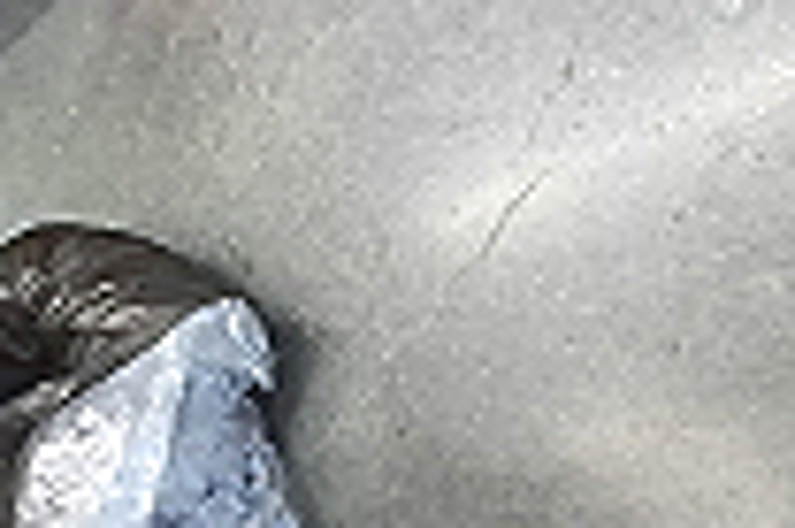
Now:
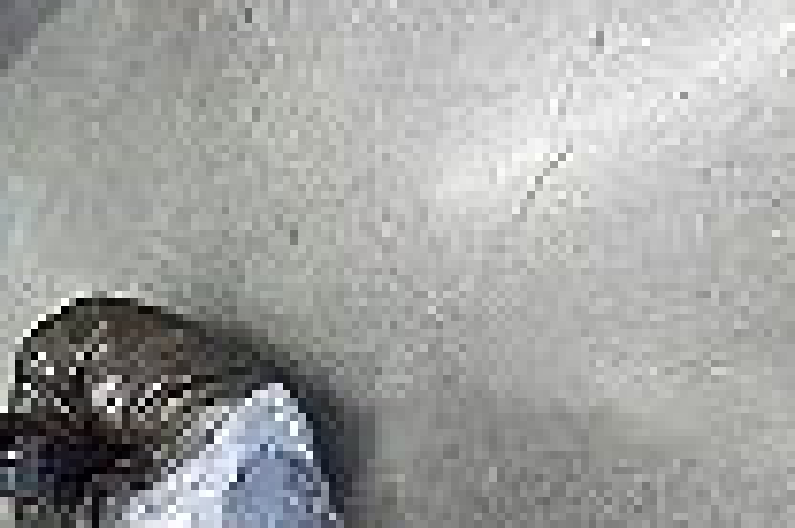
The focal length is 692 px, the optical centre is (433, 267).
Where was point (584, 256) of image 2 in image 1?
[548, 301]
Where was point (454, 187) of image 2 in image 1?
[416, 222]
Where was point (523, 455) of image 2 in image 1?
[478, 515]
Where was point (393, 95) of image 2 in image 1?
[356, 123]
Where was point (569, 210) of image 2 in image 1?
[533, 250]
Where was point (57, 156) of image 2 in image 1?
[19, 177]
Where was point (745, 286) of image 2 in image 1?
[719, 341]
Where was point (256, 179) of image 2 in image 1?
[214, 207]
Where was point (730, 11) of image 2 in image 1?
[706, 43]
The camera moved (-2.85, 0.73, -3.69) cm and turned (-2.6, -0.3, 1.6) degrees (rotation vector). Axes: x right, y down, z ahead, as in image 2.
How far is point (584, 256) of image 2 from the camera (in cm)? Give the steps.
In image 1: (548, 301)
Lens distortion: small
Without the rotation = (548, 301) rotated by (2.6, 0.3, -1.6) degrees = (552, 266)
Shift in x = 552 - 584 = -32 px
Pixels from centre = 552 - 433 = 119 px
Depth = (focal length × move right - pixels from centre × move ahead) / shift = (692 × (-2.85) - 119 × (-3.69)) / (-32) = (-1972.2 - (-439.11)) / (-32) = -1533.09 / (-32) = 47.9 cm
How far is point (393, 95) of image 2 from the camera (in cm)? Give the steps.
In image 1: (356, 123)
Lens distortion: small
Without the rotation = (356, 123) rotated by (2.6, 0.3, -1.6) degrees = (354, 92)
Shift in x = 354 - 393 = -39 px
Pixels from centre = 354 - 433 = -79 px
Depth = (focal length × move right - pixels from centre × move ahead) / shift = (692 × (-2.85) - (-79) × (-3.69)) / (-39) = (-1972.2 - 291.51) / (-39) = -2263.71 / (-39) = 58.0 cm
